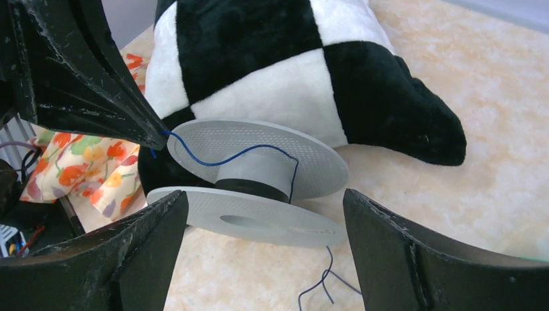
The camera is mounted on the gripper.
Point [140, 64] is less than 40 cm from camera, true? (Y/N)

N

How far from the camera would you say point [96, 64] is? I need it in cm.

Around 16.4 cm.

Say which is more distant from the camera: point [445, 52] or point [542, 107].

Point [445, 52] sits farther back.

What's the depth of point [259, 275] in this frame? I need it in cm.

The camera is 37.1 cm from point [259, 275].

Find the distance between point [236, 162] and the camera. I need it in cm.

It's about 29.1 cm away.

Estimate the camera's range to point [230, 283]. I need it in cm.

Roughly 37.5 cm.

